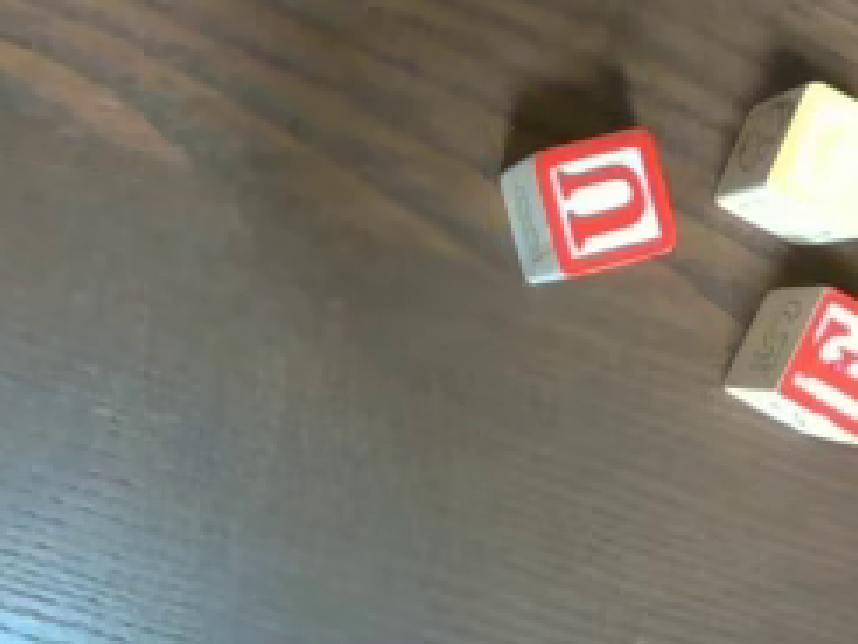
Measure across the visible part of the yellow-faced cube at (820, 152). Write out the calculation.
Actual size ≈ 3.9 cm
Opposite edges: (779, 236), (849, 95)
Size in the image = √((849 − 779)² + (236 − 95)²) = 157 px
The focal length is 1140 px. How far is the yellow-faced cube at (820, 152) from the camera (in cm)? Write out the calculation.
Depth = focal length × actual size ÷ size in the image = 1140 × 3.9 ÷ 157 = 28.3 cm
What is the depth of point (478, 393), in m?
0.293
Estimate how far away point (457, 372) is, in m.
0.292
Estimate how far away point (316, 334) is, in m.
0.287
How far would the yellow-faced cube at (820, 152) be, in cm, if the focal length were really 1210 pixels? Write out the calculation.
Depth = focal length × actual size ÷ size in the image = 1210 × 3.9 ÷ 157 = 30.1 cm
